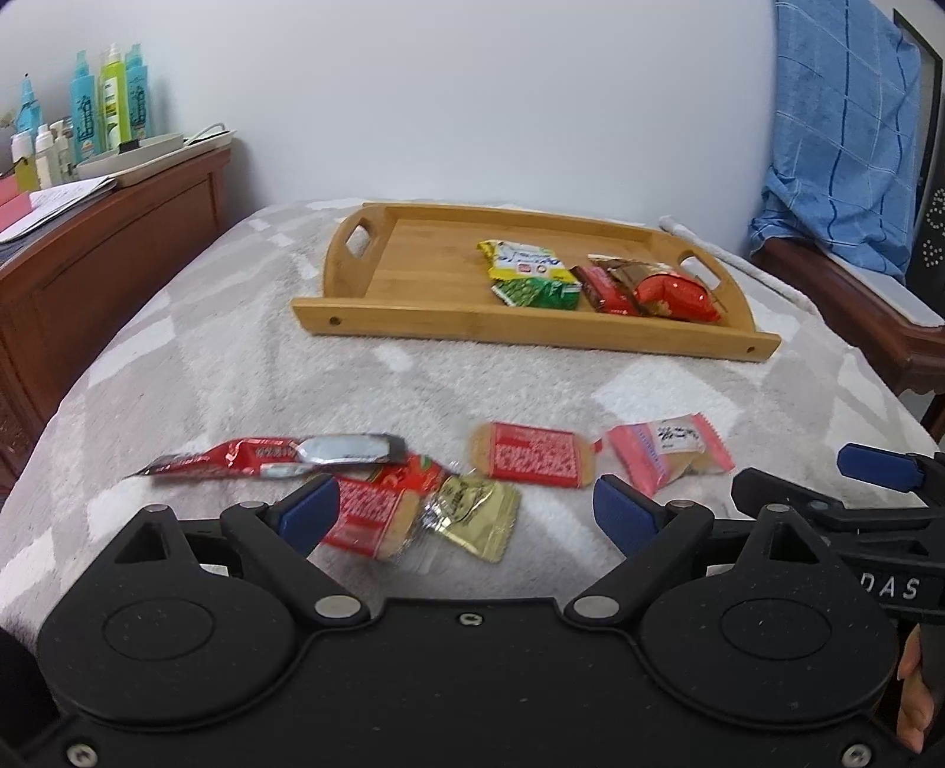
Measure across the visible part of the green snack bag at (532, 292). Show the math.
Real span ≈ 6.8 cm
Endpoints: (492, 290), (580, 295)
Apparent span = √((580 − 492)² + (295 − 290)²) = 88 px
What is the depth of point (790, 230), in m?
0.618
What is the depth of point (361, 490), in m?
0.194
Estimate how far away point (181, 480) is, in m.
0.199
